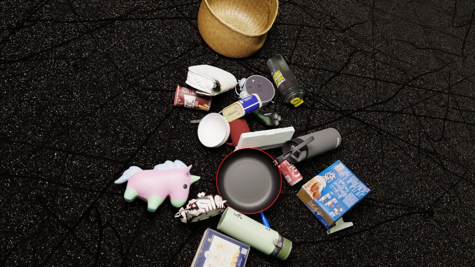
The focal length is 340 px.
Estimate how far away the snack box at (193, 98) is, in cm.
119.8
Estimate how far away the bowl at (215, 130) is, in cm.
116.0
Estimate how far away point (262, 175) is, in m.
1.07
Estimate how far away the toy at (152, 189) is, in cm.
101.4
